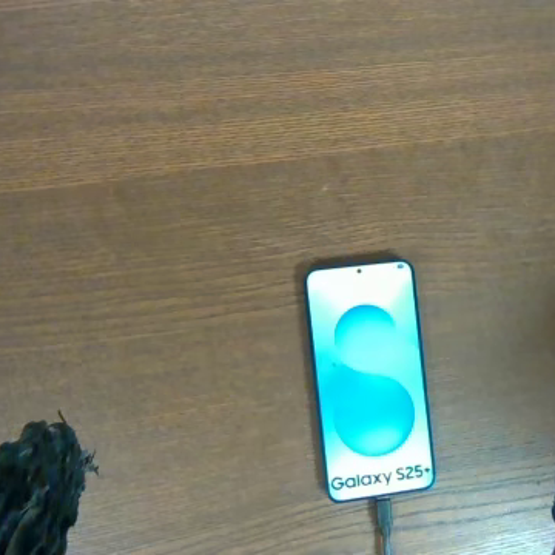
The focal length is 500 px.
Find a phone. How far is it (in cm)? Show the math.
Pixel: (364, 321)
Edge pixels: (358, 265), (382, 495)
Span in the image = √((382 − 358)² + (495 − 265)²) = 231 px
Actual span ≈ 15.7 cm
Depth = focal length × actual span / span in the image = 500 × 15.7 / 231 = 34.0 cm
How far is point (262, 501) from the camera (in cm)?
33.7
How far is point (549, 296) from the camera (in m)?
0.367
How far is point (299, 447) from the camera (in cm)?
34.1
